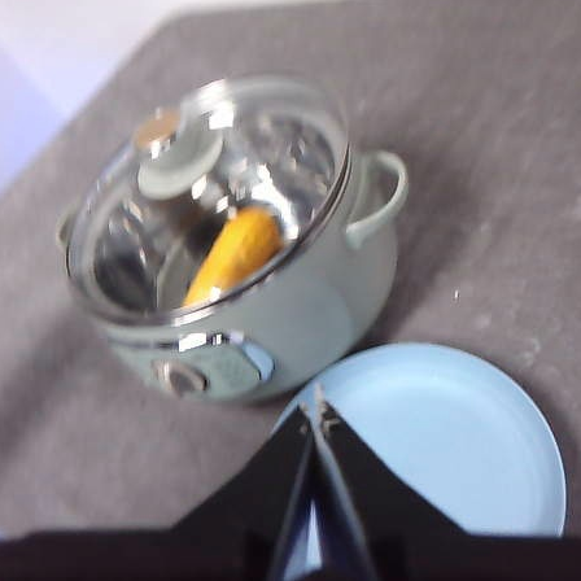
To line the gripper up with the light-blue plate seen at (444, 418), it needs to move 9.0 centimetres to the right.
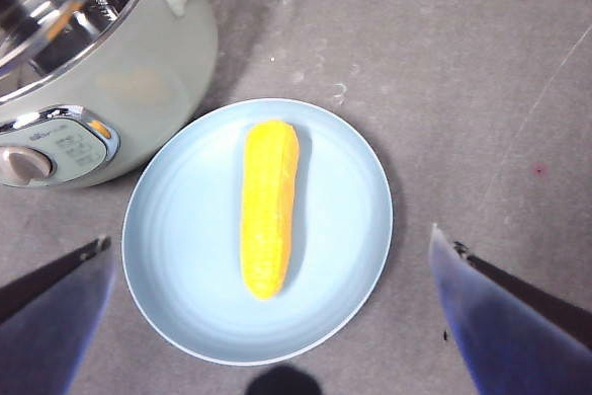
To line the gripper up with the light-blue plate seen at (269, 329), it needs to move 0.4 centimetres to the left.
